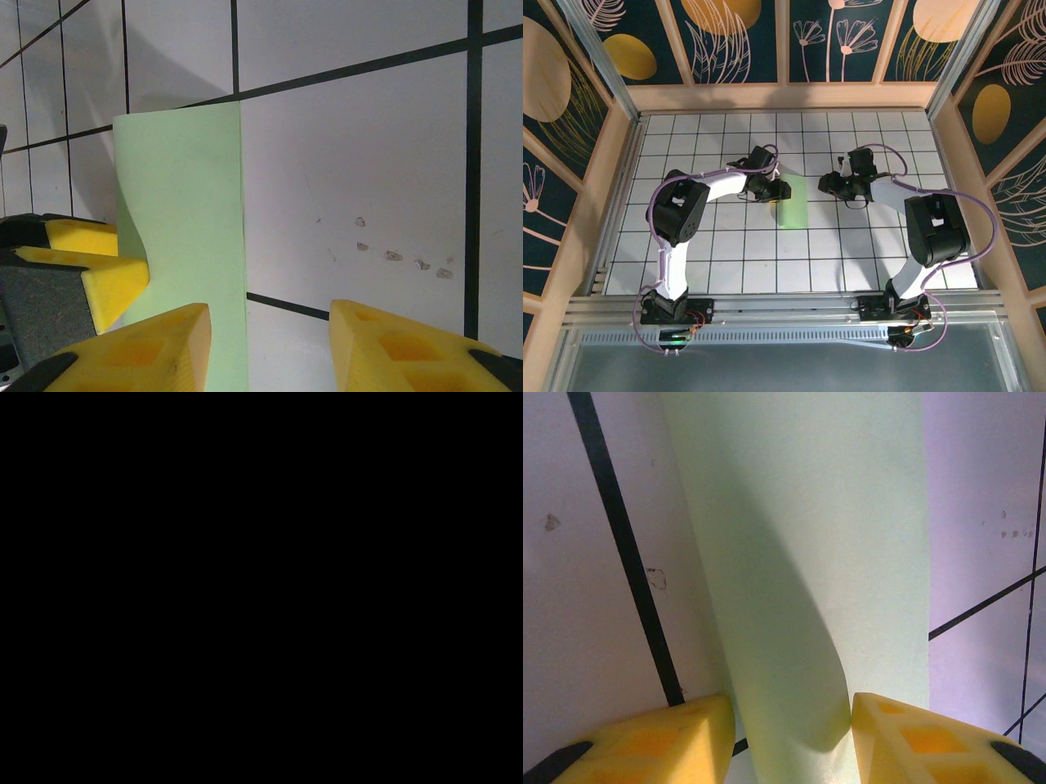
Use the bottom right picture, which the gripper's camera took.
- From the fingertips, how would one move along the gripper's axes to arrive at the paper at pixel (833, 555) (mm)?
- right: 14 mm, up: 38 mm, forward: 24 mm
